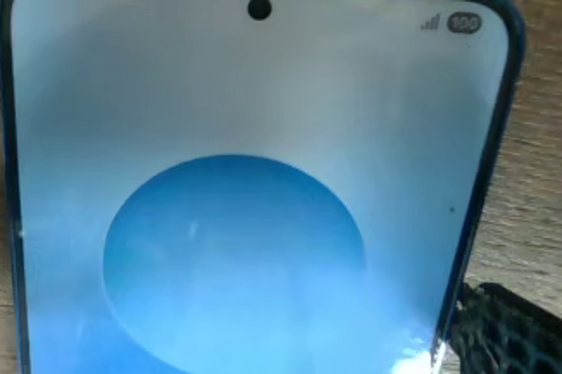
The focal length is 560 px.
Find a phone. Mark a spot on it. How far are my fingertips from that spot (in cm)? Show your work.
Where the fingertips would meet: pixel (204, 309), depth ≈ 9.5 cm
Phone: pixel (256, 109), depth ≈ 8.5 cm
Forward = object depth − fingertip depth = 8.5 − 9.5 = -1.0 cm
Right of the fingertips ≈ 0.8 cm
Down from the fingertips ≈ -3.4 cm
Straight-line distance = √(forward² + right² + down²) = √((-1.0)² + 0.8² + (-3.4)²) = 3.6 cm
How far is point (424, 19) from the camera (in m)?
0.080
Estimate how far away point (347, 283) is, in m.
0.095
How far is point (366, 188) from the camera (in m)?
0.089
